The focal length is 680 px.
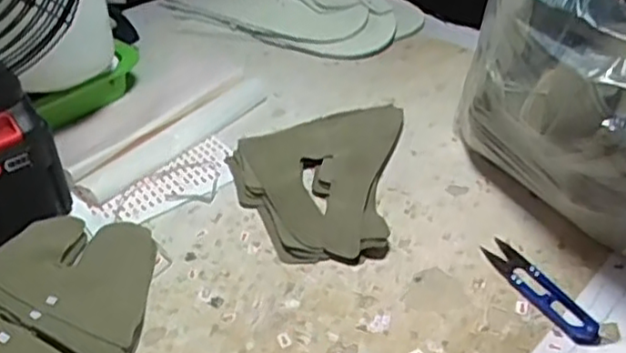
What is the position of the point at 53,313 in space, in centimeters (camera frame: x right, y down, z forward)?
(-17.6, 9.3, 46.2)

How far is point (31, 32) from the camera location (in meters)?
0.502

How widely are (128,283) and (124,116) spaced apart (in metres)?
0.260

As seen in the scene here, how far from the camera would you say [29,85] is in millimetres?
633

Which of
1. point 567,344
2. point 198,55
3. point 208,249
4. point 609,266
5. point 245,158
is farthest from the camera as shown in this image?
point 198,55

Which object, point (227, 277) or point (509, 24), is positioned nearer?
point (509, 24)

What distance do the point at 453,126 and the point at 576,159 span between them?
210 mm

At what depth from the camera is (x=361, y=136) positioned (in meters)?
0.588

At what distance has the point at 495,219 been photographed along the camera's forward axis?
0.515 m

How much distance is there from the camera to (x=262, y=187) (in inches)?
22.05

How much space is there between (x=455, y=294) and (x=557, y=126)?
0.437 feet

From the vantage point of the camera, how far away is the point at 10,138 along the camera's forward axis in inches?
19.74

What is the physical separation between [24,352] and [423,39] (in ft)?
1.806

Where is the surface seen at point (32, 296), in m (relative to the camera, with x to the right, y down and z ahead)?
(-0.195, 0.083, 0.475)

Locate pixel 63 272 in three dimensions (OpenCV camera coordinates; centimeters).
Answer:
(-18.0, 6.9, 49.2)

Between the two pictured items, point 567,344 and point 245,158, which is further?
point 245,158

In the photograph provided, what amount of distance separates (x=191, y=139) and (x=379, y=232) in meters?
0.225

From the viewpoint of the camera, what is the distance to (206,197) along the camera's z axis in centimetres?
57.1

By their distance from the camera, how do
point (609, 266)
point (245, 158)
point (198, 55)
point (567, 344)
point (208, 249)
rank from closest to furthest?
point (567, 344)
point (609, 266)
point (208, 249)
point (245, 158)
point (198, 55)

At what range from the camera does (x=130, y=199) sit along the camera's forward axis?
57.6cm

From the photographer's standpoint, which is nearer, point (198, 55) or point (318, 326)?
point (318, 326)

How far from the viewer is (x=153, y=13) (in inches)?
34.58

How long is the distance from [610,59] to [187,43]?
524 mm
